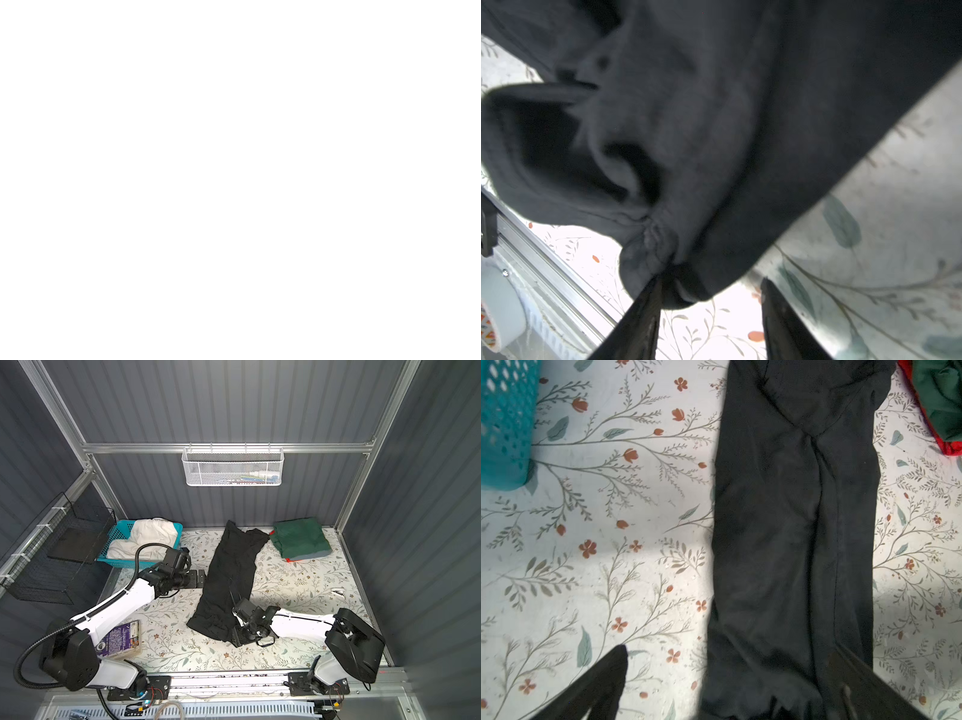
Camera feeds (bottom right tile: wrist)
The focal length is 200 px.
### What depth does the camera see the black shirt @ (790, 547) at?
~0.231 m

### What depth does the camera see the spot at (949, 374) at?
~0.274 m

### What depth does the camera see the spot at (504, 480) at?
~0.180 m

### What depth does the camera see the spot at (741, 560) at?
~0.217 m

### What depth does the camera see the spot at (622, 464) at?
~0.228 m

